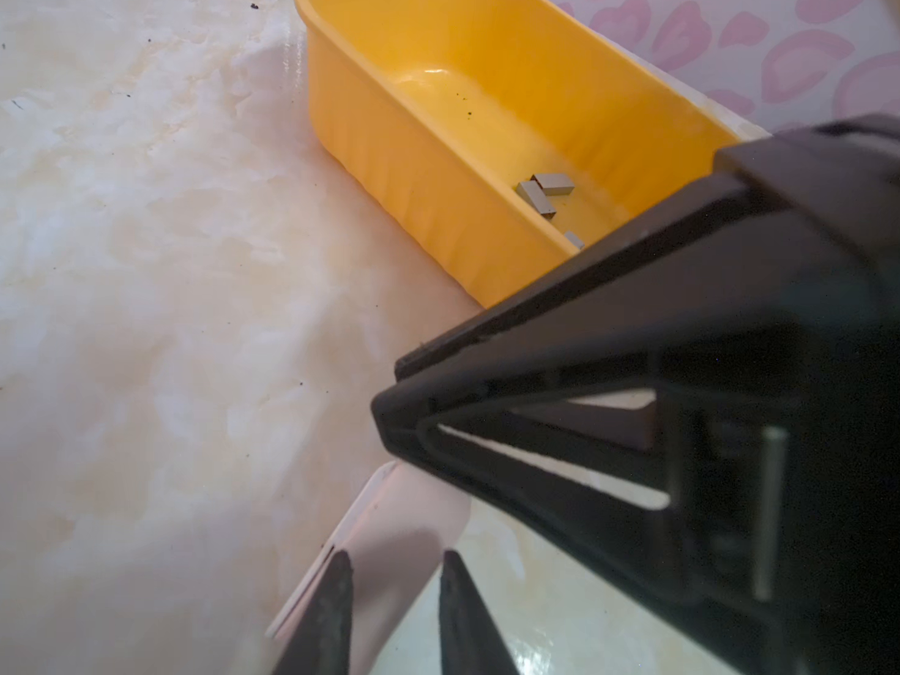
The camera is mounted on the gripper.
How would you describe where the yellow tub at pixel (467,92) is, relative to the fingers, on all three gripper axes? A rough figure will do. 2in to the right; 4in up; 11in forward
